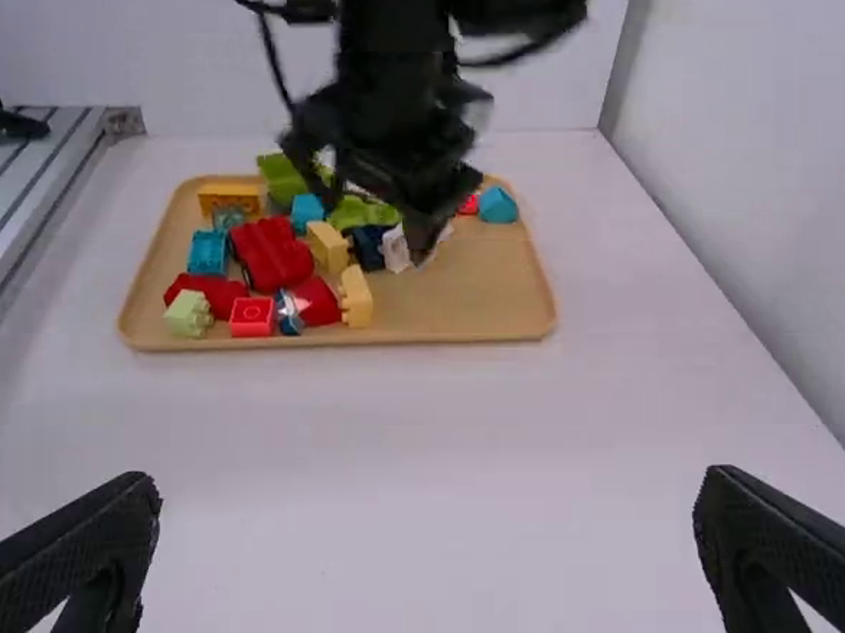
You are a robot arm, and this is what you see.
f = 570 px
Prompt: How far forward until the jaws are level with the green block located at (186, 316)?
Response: 12.8 inches

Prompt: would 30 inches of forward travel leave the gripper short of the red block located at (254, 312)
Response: no

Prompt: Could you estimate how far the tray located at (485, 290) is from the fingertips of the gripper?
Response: 17.6 inches

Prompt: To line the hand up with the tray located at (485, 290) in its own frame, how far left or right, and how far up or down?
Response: right 2.1 inches and down 6.3 inches

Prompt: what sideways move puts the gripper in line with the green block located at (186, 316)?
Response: left 7.6 inches

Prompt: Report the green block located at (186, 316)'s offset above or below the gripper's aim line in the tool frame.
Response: down 5.5 inches

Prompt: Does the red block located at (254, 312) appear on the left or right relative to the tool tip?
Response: left

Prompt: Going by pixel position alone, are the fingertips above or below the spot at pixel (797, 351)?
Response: below

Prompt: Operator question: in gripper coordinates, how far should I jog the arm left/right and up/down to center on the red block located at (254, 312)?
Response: left 5.7 inches and down 5.8 inches

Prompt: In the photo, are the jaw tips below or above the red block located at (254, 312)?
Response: below

